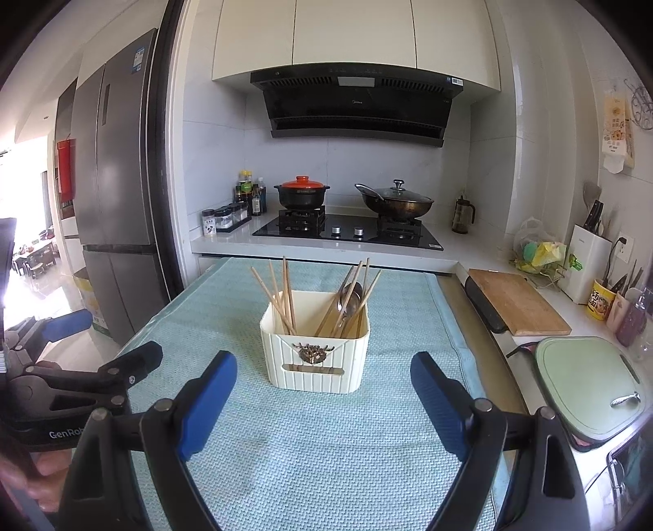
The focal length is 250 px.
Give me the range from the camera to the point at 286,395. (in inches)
I'd say 15.2 inches.

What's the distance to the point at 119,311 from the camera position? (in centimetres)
The camera is 116.2 centimetres from the point at 119,311.

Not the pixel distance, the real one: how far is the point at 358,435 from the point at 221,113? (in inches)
It's about 51.9 inches.

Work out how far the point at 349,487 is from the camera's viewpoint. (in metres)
0.245 metres.

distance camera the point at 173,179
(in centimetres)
It's 74.4 centimetres away.

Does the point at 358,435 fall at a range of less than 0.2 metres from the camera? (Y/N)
N

